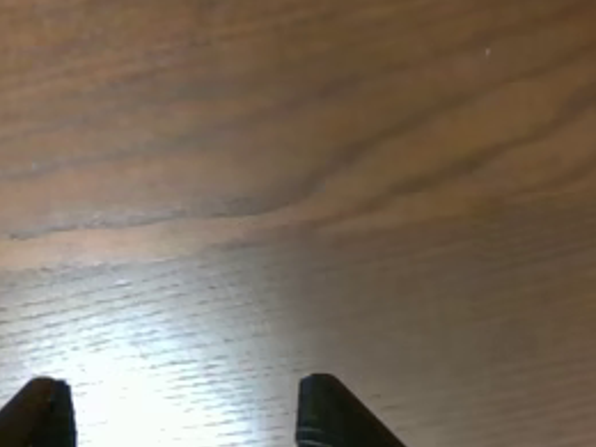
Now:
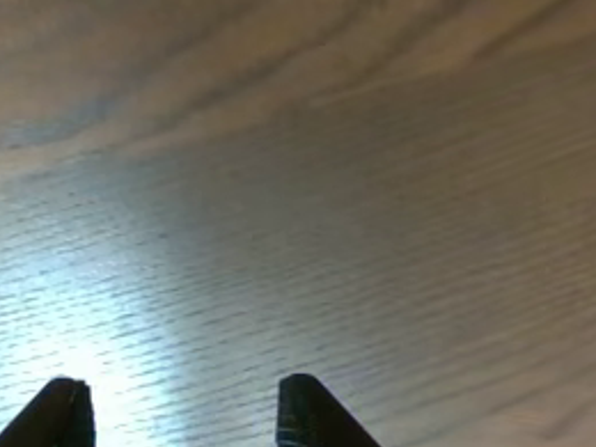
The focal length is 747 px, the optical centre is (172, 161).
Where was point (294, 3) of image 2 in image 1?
[510, 100]
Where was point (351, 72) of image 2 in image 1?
[561, 171]
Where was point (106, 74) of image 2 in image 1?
[315, 153]
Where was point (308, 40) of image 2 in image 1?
[520, 136]
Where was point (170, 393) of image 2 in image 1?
out of view
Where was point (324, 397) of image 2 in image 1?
on the gripper
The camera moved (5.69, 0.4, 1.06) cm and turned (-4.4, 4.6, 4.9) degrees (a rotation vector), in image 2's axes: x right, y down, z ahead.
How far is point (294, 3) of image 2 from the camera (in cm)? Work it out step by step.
In image 1: (510, 100)
Lens distortion: small
With the camera's turn undone = (510, 100) rotated by (4.4, -4.6, -4.9) degrees = (435, 19)
Parallax in x = 435 - 294 = 141 px
Pixels from centre = 435 - 172 = 263 px
Depth = (focal length × move right - pixels from centre × move ahead) / parallax = (747 × 5.69 - 263 × 1.06) / 141 = (4250.43 - 278.78) / 141 = 3971.65 / 141 = 28.2 cm
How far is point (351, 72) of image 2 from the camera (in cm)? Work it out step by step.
In image 1: (561, 171)
Lens distortion: small
With the camera's turn undone = (561, 171) rotated by (4.4, -4.6, -4.9) degrees = (486, 85)
Parallax in x = 486 - 351 = 135 px
Pixels from centre = 486 - 172 = 314 px
Depth = (focal length × move right - pixels from centre × move ahead) / parallax = (747 × 5.69 - 314 × 1.06) / 135 = (4250.43 - 332.84) / 135 = 3917.59 / 135 = 29.0 cm
